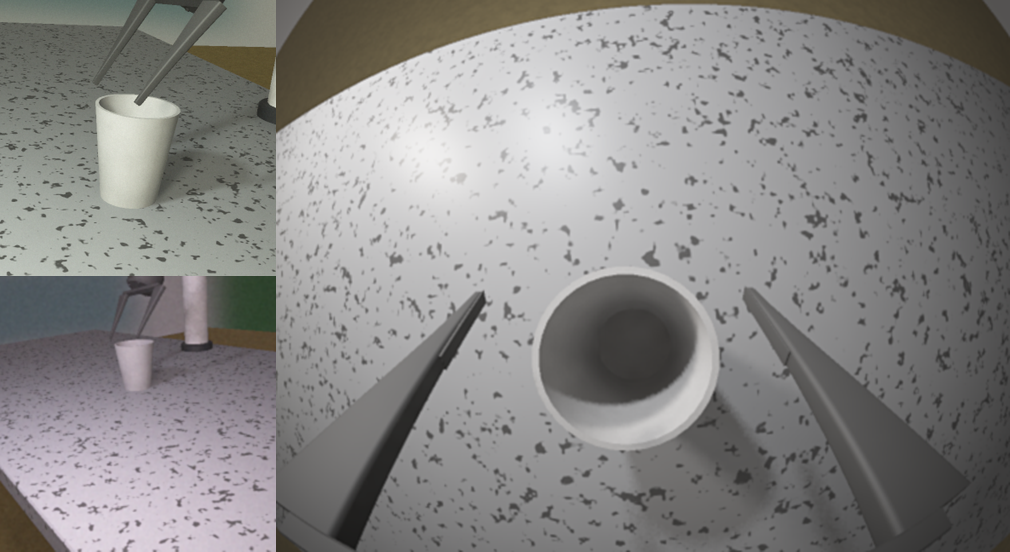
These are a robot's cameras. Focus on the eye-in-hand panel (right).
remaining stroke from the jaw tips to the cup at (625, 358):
0.06 m
